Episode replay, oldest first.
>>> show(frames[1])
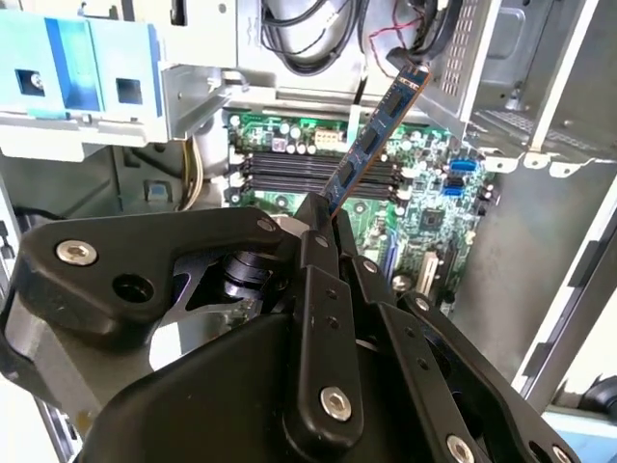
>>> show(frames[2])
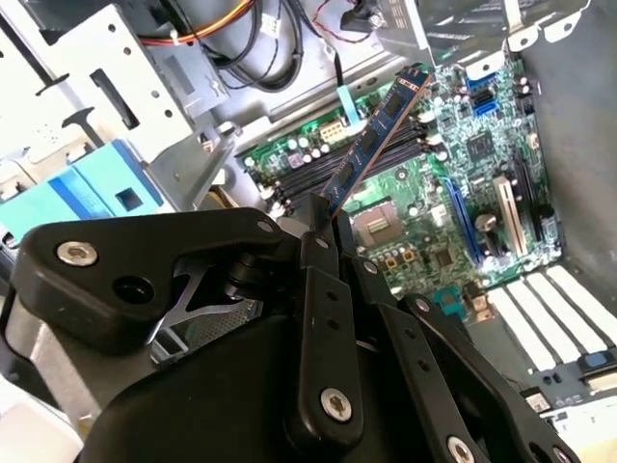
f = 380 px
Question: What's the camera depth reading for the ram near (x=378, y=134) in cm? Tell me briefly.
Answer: Approximately 15 centimetres.

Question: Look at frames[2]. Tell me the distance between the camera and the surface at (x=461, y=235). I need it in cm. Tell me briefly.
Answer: I'd estimate 38 centimetres.

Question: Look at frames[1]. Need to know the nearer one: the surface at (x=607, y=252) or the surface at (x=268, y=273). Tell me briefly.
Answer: The surface at (x=268, y=273) is nearer the lens.

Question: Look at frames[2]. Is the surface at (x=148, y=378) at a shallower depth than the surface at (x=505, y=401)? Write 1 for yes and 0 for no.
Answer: 1

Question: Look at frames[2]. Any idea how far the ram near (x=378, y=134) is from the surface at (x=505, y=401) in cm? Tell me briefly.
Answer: It's about 10 centimetres.

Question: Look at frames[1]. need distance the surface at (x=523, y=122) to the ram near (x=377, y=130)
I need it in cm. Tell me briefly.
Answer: About 19 centimetres, straight-line.

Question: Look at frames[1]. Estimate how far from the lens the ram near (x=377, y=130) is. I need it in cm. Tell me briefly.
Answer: Depth: 15 centimetres.

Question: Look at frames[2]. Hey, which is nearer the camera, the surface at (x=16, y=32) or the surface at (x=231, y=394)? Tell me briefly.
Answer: Pretty sure it's the surface at (x=231, y=394).

